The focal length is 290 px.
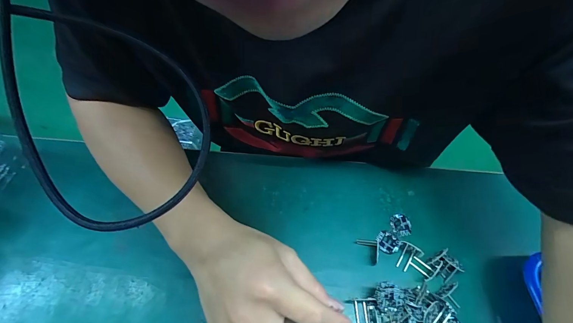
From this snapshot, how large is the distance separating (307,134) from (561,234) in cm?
21.1

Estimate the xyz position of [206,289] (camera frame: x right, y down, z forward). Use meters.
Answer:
(-0.058, 0.093, 0.208)

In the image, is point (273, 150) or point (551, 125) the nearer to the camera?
point (551, 125)

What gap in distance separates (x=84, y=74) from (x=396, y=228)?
1.146ft

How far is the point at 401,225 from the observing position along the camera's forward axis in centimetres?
31.1

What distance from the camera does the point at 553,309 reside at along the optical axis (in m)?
0.206

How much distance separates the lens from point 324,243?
294 mm

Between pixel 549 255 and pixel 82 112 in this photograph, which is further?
pixel 82 112

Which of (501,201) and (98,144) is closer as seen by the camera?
(98,144)

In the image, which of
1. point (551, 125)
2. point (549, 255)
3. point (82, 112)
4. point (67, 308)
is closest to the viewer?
point (551, 125)

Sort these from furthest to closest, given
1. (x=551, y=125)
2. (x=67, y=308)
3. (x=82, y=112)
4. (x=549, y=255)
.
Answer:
(x=82, y=112)
(x=67, y=308)
(x=549, y=255)
(x=551, y=125)

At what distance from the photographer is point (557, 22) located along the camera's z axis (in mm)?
159

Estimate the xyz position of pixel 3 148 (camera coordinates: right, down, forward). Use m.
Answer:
(-0.301, -0.014, 0.305)

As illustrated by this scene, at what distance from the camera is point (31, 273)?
0.270 metres

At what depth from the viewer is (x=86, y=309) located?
0.844 ft

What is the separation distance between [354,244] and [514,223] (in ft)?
0.567

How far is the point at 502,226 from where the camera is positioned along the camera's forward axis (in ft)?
1.010

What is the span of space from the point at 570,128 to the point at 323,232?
0.680ft

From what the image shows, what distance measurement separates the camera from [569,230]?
20.7 centimetres

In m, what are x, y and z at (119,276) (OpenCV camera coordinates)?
(-0.159, 0.109, 0.272)

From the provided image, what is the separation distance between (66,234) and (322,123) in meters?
0.279

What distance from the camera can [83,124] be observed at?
0.301 m

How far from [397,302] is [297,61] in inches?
8.68
